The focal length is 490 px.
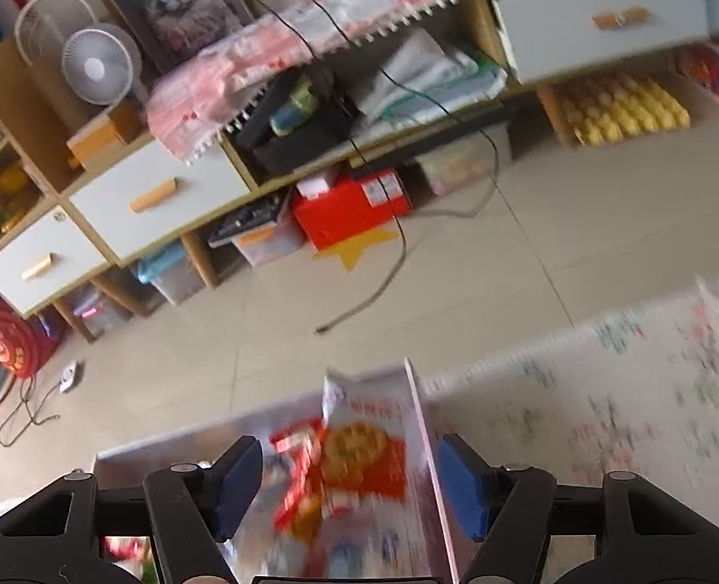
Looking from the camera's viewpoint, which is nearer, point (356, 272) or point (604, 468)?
point (604, 468)

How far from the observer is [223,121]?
32.20 inches

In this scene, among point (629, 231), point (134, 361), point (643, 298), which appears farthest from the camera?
point (134, 361)

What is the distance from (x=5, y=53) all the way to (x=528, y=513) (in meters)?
1.208

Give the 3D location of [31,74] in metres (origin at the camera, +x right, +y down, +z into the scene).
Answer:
(-0.693, -0.481, 0.792)

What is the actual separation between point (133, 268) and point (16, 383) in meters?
0.674

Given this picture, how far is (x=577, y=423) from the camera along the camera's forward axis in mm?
243

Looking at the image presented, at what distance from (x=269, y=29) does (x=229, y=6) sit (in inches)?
8.05

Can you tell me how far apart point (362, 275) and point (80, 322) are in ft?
2.619

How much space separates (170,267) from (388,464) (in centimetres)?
96.4

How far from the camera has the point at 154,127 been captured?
819mm

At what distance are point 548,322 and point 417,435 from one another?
50.4cm

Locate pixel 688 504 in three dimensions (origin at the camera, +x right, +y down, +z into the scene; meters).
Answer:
(0.164, 0.101, 0.183)

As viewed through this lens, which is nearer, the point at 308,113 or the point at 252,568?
the point at 252,568

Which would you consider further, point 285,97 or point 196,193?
point 196,193

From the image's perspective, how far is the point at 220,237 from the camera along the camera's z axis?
100.3cm

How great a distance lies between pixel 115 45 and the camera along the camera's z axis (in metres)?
0.787

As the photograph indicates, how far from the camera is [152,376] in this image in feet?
3.230

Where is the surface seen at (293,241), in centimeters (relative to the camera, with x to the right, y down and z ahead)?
(-14.1, -10.9, 104.5)

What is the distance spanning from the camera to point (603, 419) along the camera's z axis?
0.237 m

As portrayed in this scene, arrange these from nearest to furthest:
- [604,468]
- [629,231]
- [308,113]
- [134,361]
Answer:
[604,468], [629,231], [308,113], [134,361]

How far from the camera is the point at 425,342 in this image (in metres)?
0.746

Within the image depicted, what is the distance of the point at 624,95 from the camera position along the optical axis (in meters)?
0.926
